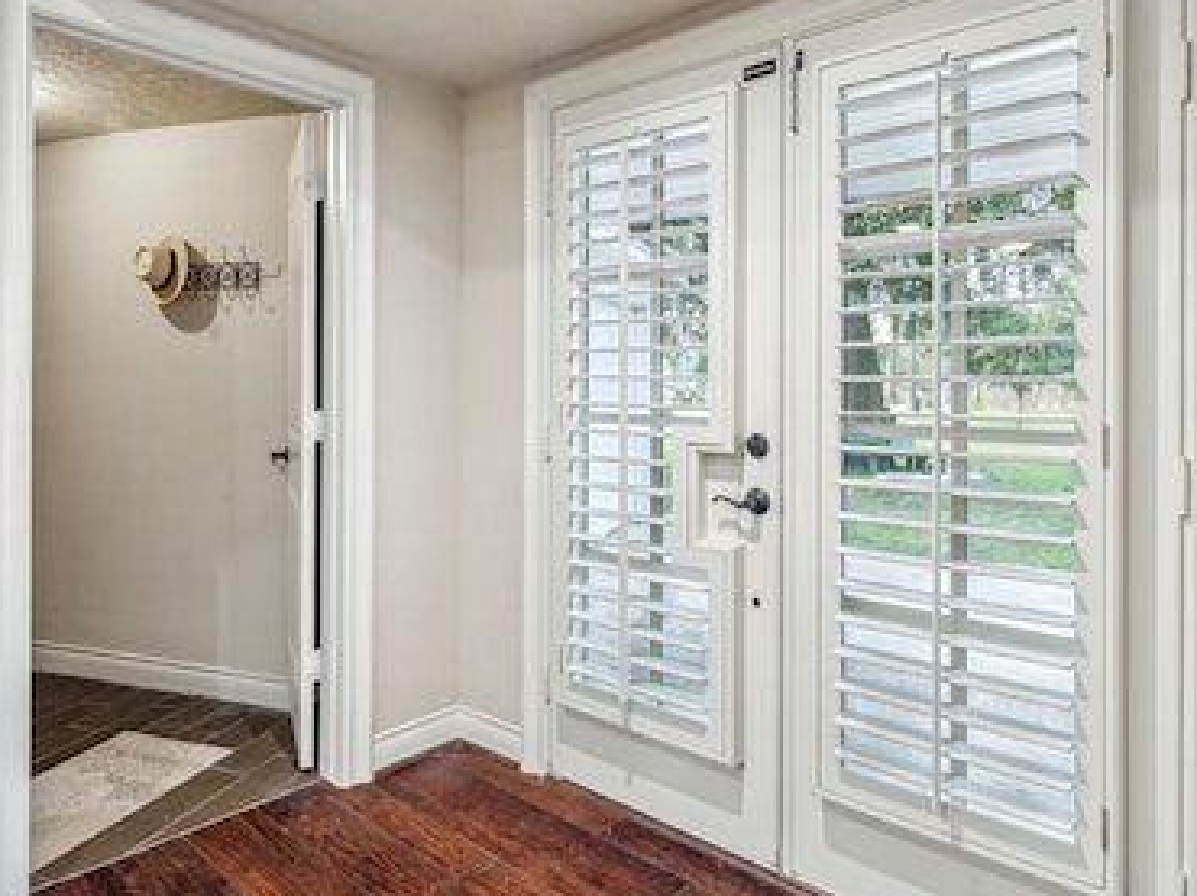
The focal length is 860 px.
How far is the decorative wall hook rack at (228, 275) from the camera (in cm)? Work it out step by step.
Endpoints: (188, 269), (282, 277)
Real span ≈ 37.0 cm
Span in pixels = √((282 − 188)² + (277 − 269)²) = 94 px
Depth = focal length × real span ÷ span in pixels = 860 × 37.0 ÷ 94 = 338.5 cm
